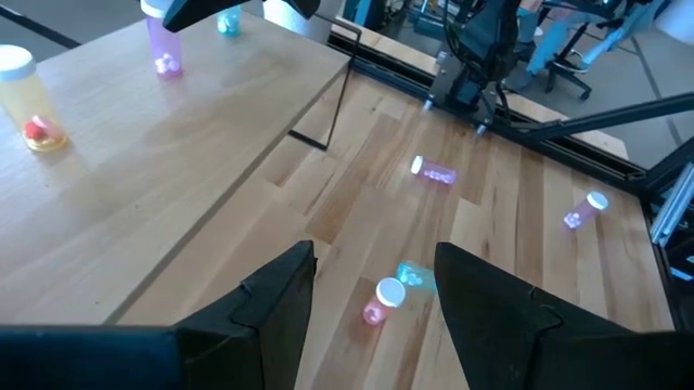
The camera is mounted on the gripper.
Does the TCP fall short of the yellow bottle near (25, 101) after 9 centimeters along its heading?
Yes.

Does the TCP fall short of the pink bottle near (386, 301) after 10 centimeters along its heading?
Yes.

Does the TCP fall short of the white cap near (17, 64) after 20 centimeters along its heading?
No.

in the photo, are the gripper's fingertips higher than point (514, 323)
Yes.

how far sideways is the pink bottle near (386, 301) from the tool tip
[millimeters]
23 millimeters to the right.

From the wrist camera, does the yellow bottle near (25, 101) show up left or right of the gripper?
Left.

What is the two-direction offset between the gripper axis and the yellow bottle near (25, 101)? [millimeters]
203 millimeters to the left; 39 millimeters up.

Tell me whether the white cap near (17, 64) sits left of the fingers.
Yes.

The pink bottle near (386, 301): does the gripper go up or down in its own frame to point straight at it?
Down.

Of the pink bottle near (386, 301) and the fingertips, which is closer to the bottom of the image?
The pink bottle near (386, 301).

